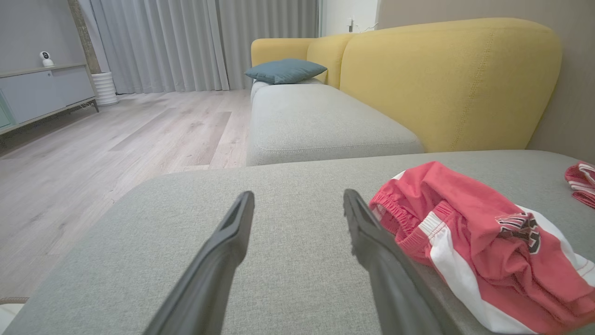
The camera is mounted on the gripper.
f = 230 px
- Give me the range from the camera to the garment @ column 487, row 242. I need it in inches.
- 7.4 in
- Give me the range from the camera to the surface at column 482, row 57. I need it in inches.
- 22.4 in
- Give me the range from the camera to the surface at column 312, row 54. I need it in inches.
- 91.8 in
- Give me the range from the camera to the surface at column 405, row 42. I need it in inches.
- 34.4 in
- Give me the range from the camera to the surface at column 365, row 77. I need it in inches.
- 47.2 in
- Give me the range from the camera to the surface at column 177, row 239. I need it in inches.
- 11.6 in
